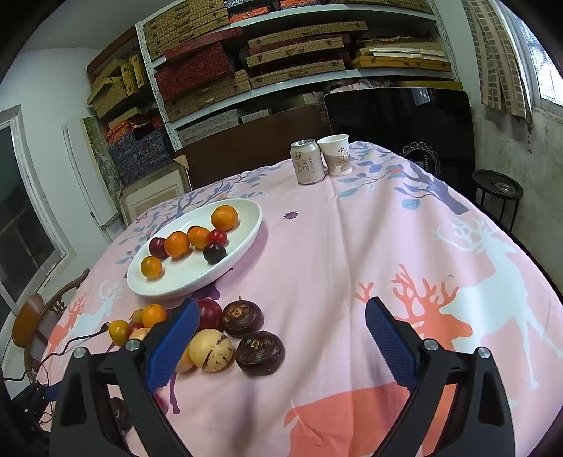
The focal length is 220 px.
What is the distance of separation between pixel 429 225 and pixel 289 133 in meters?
1.033

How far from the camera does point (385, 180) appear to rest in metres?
0.357

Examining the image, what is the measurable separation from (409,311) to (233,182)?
55.9 cm

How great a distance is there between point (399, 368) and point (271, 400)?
4.64 inches

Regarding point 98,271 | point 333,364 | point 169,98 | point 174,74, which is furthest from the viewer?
point 169,98

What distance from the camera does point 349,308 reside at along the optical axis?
0.177 m

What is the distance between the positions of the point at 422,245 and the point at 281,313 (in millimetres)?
179

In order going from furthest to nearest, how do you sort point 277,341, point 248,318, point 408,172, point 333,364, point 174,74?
point 174,74
point 408,172
point 248,318
point 277,341
point 333,364

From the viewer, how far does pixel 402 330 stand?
0.077 m

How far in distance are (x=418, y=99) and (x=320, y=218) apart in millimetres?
1119

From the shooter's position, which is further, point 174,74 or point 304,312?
point 174,74

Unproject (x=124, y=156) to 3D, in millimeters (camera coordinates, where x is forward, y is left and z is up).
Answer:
(1212, 1181, 623)

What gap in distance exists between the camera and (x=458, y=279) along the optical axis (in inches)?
6.44

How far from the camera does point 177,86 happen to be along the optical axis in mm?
863

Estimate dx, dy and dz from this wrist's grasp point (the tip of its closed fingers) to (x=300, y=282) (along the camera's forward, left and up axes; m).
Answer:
(0.112, -0.019, -0.011)

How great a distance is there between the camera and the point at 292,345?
0.582ft

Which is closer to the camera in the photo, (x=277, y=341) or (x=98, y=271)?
(x=277, y=341)

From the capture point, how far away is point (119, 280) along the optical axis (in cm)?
35.8

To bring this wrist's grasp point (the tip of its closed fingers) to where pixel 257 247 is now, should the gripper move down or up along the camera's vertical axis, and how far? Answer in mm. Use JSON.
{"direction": "up", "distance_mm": 26}

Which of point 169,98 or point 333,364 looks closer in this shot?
point 333,364

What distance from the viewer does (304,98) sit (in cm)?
102.7

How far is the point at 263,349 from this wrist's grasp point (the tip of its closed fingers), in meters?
0.064

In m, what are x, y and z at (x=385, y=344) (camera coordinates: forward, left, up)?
(0.085, -0.048, -0.049)

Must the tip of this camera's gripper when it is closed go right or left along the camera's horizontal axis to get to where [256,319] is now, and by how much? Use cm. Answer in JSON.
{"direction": "left", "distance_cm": 2.7}

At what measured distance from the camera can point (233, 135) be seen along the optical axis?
110.4 cm

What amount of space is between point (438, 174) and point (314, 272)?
4.146 ft

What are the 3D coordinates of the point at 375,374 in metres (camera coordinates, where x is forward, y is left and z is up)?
(0.131, -0.070, -0.102)
